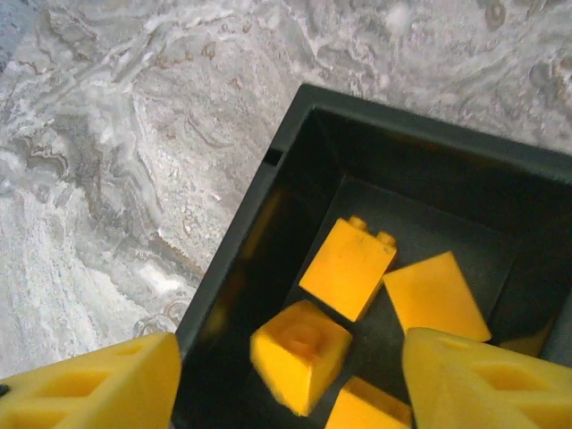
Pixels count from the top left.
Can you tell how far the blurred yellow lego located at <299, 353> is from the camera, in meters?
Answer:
It's 0.151 meters away.
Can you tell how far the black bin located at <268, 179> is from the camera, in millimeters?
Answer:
Somewhere near 139 millimeters.
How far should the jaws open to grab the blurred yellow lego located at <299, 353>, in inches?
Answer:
Best guess: 1.7 inches.
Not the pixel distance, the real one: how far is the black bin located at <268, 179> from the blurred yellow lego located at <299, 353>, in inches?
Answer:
Straight line: 3.0 inches.
